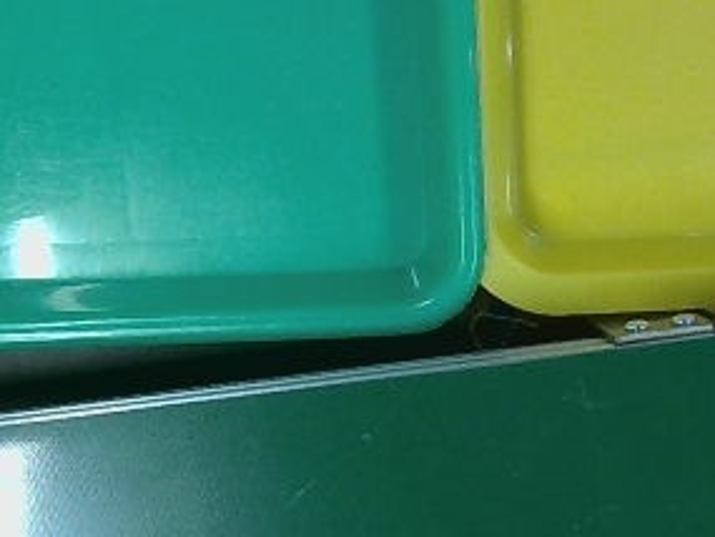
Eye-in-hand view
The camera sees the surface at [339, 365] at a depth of forty-three centimetres.
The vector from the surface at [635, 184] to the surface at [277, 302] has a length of fourteen centimetres.
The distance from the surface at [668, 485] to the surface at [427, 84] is sixteen centimetres.
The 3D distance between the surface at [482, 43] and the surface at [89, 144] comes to fourteen centimetres.
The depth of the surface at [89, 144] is forty-three centimetres.
